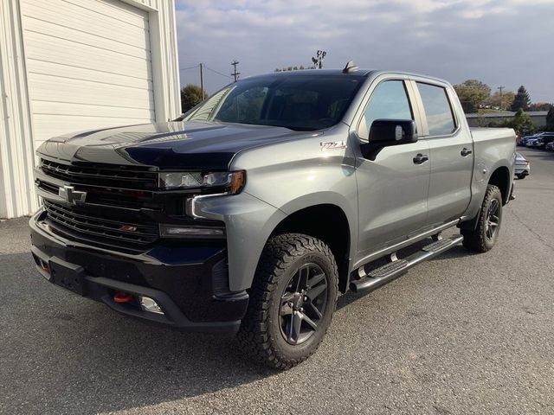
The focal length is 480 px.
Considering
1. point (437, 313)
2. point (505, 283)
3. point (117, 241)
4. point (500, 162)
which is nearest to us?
point (117, 241)

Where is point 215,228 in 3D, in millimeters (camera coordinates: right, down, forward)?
(-314, 108, 2420)

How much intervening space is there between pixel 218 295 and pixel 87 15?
7.50 m

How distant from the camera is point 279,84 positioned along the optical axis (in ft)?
13.4

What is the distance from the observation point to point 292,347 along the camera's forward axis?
2.94m

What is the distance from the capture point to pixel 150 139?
276 cm

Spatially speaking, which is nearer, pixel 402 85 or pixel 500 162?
pixel 402 85

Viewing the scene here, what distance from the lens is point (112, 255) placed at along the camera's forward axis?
8.43 ft

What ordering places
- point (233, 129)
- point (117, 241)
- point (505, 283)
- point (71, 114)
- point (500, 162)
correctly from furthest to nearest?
point (71, 114)
point (500, 162)
point (505, 283)
point (233, 129)
point (117, 241)

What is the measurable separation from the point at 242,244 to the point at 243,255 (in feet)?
0.21

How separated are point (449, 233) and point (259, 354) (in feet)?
16.1

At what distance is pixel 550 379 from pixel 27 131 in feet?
23.2

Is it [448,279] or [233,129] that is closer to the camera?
[233,129]

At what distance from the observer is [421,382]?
2895 millimetres

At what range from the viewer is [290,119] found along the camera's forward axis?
3.64m

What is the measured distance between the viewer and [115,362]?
3020 millimetres

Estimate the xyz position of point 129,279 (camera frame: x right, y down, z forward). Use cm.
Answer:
(-79, 39, 254)

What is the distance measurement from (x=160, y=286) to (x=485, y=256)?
4.55 m

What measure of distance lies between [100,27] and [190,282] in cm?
755

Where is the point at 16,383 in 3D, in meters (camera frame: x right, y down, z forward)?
(-1.51, 1.02, 2.77)

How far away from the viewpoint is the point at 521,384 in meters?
2.90

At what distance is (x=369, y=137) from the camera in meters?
3.27

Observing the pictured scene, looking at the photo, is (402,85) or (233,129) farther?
(402,85)
